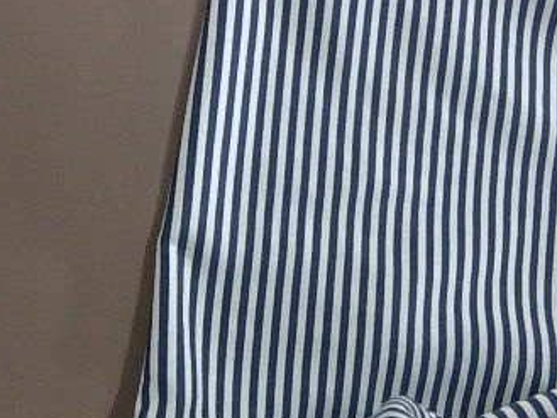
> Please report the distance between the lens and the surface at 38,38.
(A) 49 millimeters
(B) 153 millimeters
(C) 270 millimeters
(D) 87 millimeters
(C) 270 millimeters
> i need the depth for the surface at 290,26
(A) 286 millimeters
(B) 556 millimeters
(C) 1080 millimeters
(A) 286 millimeters
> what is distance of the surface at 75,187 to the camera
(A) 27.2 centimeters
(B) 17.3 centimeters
(A) 27.2 centimeters
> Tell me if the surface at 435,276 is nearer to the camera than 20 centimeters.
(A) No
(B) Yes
(A) No
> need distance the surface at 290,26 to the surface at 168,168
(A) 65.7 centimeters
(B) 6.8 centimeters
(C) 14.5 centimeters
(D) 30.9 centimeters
(B) 6.8 centimeters
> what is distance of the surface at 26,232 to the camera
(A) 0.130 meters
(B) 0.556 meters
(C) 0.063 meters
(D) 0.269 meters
(D) 0.269 meters
